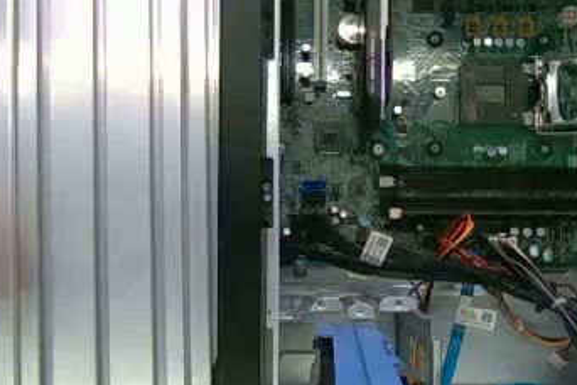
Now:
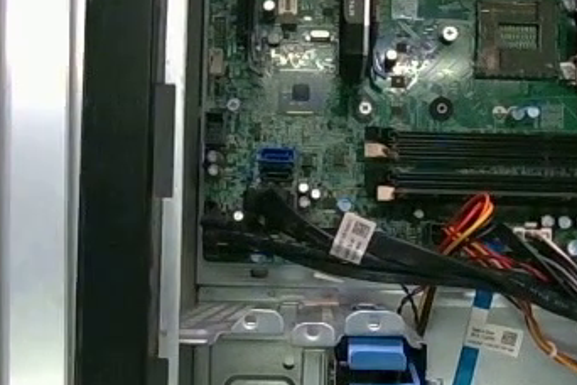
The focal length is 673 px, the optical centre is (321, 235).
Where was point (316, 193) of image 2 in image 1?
[343, 213]
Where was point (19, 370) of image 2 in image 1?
[116, 351]
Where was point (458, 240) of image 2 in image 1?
[449, 248]
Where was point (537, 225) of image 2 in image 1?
[506, 234]
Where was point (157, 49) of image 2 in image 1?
[263, 136]
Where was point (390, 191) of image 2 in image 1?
[399, 212]
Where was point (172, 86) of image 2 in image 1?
[271, 159]
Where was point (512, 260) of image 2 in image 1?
[488, 261]
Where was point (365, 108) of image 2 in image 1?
[378, 149]
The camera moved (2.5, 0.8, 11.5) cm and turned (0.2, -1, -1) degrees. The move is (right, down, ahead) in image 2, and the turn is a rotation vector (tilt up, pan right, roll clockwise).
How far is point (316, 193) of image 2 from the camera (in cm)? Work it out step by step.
Same point in image 1: (343, 213)
Lens distortion: small
Corrected for the turn = (343, 213) rotated by (-0.2, 1, 1) degrees = (355, 216)
Parallax in x = 355 - 316 = 39 px
Pixels from centre = 355 - 321 = 34 px
Depth = (focal length · move right - pixels from centre · move ahead) / parallax = (673 · 2.5 - 34 · 11.5) / 39 = (1682.5 - 391) / 39 = 1291.5 / 39 = 33.1 cm
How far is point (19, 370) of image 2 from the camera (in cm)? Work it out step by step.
Same point in image 1: (116, 351)
Lens distortion: small
Corrected for the turn = (116, 351) rotated by (-0.2, 1, 1) degrees = (127, 349)
Parallax in x = 127 - 19 = 108 px
Pixels from centre = 127 - 321 = -194 px
Depth = (focal length · move right - pixels from centre · move ahead) / parallax = (673 · 2.5 - (-194) · 11.5) / 108 = (1682.5 - (-2231)) / 108 = 3913.5 / 108 = 36.2 cm
